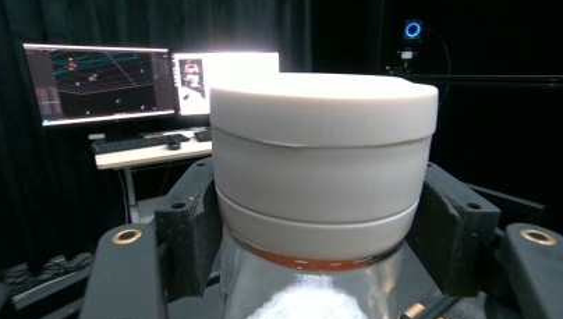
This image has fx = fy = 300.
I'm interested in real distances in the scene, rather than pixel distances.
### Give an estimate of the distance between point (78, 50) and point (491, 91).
70.7 inches

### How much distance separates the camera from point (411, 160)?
2.6 inches

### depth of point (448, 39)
45.2 inches

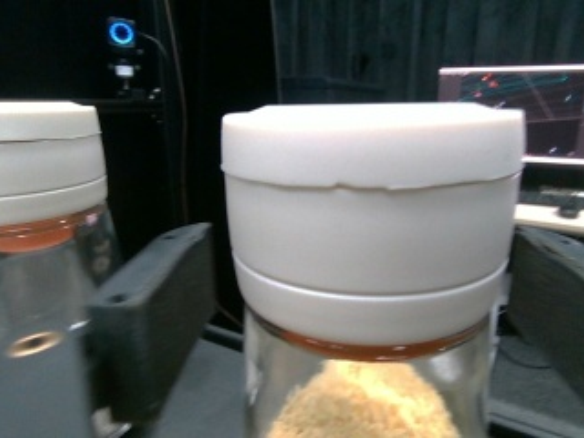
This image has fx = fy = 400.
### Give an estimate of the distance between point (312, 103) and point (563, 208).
33.6 inches

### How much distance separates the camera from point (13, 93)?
36.8 inches

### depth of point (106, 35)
43.4 inches

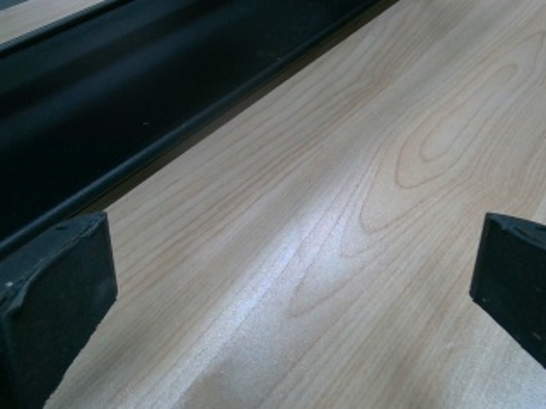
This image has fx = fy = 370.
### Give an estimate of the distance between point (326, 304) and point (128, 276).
3.6 inches

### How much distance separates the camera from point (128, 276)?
6.7 inches

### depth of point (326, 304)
6.2 inches

